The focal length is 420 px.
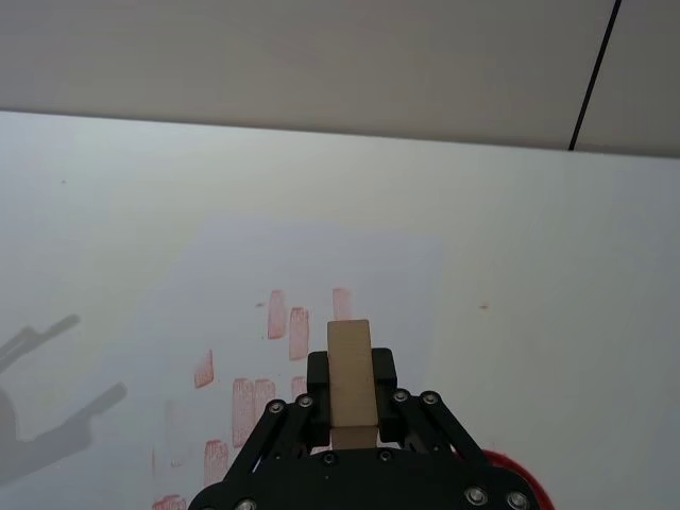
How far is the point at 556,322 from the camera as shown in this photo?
273 mm

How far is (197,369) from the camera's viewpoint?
27.2 centimetres

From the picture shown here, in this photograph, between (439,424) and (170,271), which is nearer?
(439,424)

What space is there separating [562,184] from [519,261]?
108 millimetres

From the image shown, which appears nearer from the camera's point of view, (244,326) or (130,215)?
(244,326)

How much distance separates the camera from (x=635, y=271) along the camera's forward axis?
11.57 inches

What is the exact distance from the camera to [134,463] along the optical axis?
0.754 ft

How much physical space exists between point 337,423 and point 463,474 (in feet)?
0.181

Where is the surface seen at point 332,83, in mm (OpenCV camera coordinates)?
(-5, -177, 429)

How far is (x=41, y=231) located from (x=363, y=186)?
11.98 inches

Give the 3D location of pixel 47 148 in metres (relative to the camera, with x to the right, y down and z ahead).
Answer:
(-0.350, -0.129, 0.501)

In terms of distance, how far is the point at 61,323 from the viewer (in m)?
0.308

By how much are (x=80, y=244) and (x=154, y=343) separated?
0.487ft

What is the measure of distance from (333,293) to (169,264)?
5.55 inches

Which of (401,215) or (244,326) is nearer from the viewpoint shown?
(244,326)

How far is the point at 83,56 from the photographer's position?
49.7cm

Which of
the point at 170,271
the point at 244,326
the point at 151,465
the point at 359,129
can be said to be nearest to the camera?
the point at 151,465

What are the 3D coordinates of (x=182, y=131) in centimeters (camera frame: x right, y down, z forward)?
(-18.8, -15.1, 50.6)

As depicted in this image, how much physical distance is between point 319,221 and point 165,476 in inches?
8.64

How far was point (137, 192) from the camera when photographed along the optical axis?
41.8cm

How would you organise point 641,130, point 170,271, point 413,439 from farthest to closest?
1. point 641,130
2. point 170,271
3. point 413,439

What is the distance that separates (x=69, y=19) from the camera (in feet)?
1.533

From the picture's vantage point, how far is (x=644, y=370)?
9.63 inches
